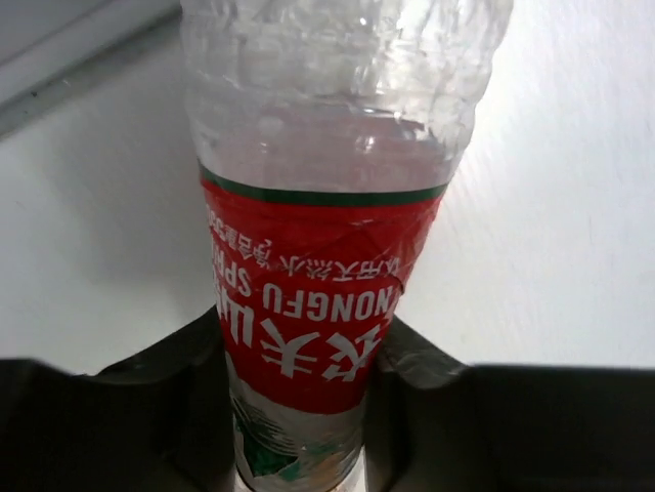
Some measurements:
closer to camera: the red-labelled bottle at (307, 297) or pixel (103, 75)? Answer in a sentence. Depth-wise, of the red-labelled bottle at (307, 297) and pixel (103, 75), the nearer is the red-labelled bottle at (307, 297).
What depth does the camera see pixel (430, 248) at? Answer in a sentence. Relative to the camera, pixel (430, 248) sits at a depth of 162 millimetres.
Of the two, pixel (159, 68) and pixel (305, 120), which is closest to the camera? Answer in a sentence. Measured from the camera, the closer of pixel (159, 68) and pixel (305, 120) is pixel (305, 120).
I'd like to know which is nearer the camera: pixel (111, 218) or pixel (228, 321). Answer in a sentence. Of pixel (111, 218) and pixel (228, 321), the camera is closer to pixel (228, 321).
How much is the distance from the red-labelled bottle at (307, 297) to pixel (505, 168)? Answer in a sentence. A straight line from the red-labelled bottle at (307, 297) to pixel (505, 168) would be 105 millimetres long.
Any idea how far pixel (305, 120) is from pixel (103, 75)? Answer in a sentence. Pixel (103, 75) lies at a distance from pixel (305, 120) of about 86 millimetres.
Find the distance between pixel (111, 218) and pixel (159, 68). Answer in a sentence. A straight line from pixel (111, 218) to pixel (159, 68) would be 57 millimetres long.
What depth does the camera see pixel (505, 168) at? Answer in a sentence. From the viewpoint of this photo, pixel (505, 168) is 146 millimetres away.
